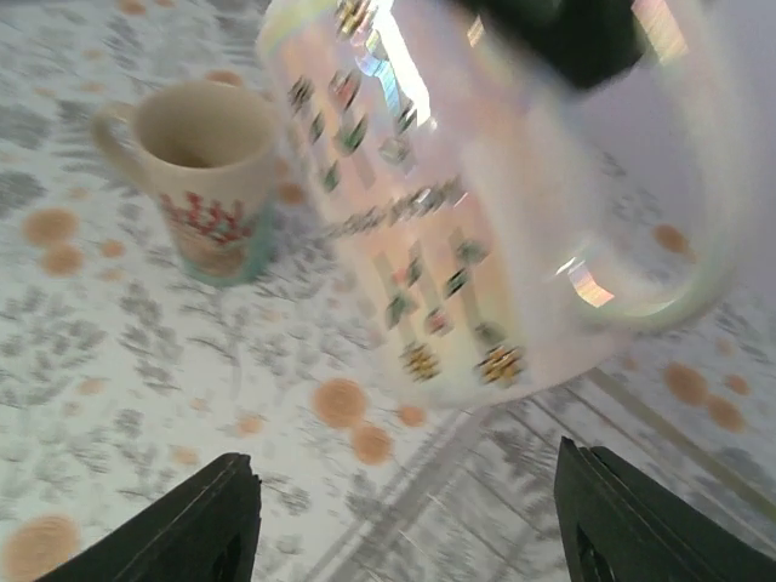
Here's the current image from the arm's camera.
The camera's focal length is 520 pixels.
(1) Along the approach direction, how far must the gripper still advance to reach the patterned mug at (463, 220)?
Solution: ~0.048 m.
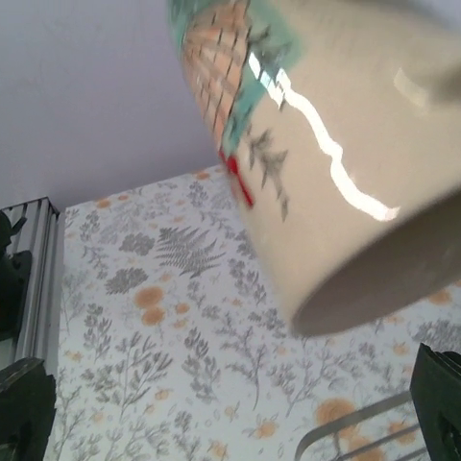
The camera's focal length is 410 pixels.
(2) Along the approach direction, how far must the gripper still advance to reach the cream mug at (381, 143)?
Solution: ~0.011 m.
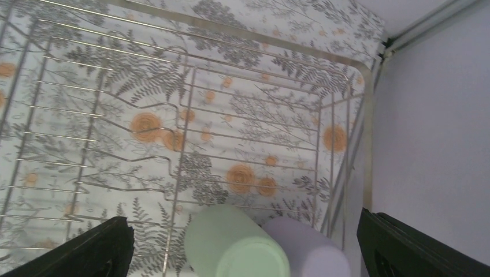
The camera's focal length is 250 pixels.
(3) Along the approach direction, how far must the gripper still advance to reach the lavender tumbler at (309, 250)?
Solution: ~0.095 m.
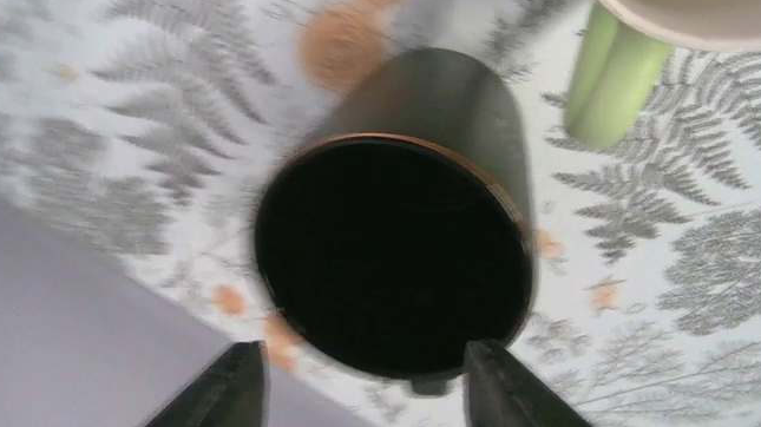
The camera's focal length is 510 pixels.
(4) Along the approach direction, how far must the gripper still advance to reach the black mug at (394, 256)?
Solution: ~0.099 m.
